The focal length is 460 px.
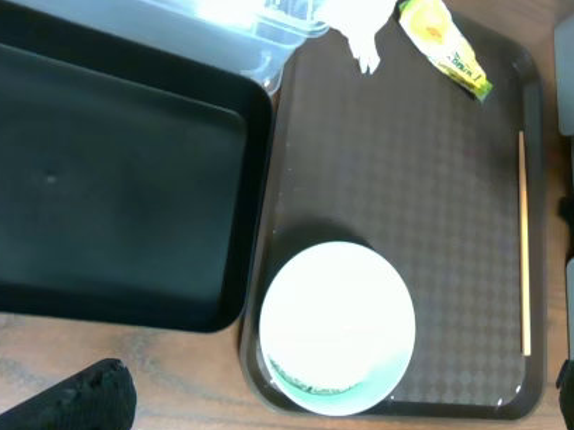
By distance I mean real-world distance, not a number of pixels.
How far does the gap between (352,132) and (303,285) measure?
0.486 feet

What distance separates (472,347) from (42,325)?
34.0 cm

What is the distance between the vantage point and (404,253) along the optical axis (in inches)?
15.74

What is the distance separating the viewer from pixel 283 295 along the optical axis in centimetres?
34.0

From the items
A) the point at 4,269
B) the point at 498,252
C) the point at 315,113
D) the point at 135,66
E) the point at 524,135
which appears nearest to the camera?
the point at 4,269

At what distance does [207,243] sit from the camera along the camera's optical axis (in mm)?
349

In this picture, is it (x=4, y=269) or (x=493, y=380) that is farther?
(x=493, y=380)

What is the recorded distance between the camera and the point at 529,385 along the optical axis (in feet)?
1.351

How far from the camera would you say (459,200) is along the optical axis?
1.420ft

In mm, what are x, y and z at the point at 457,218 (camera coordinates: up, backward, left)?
(-3, -428, -167)

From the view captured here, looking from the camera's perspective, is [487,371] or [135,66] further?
[487,371]

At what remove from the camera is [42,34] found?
32.4 centimetres

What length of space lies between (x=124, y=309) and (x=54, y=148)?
120 millimetres

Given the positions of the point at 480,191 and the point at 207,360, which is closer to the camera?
the point at 207,360

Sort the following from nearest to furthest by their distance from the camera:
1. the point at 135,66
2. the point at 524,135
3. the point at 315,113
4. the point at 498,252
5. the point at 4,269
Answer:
the point at 4,269, the point at 135,66, the point at 315,113, the point at 498,252, the point at 524,135

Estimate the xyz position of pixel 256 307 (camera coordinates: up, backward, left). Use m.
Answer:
(-0.069, -0.347, 0.021)

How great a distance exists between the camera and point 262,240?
1.153 ft

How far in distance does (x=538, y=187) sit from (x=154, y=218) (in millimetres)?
393

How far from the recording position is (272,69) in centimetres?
35.7

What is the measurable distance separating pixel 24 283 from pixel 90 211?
0.059 metres

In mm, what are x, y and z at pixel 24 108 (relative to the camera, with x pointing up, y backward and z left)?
(71, -330, 174)

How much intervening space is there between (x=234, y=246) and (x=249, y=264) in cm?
2.3

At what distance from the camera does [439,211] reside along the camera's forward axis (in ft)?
1.384
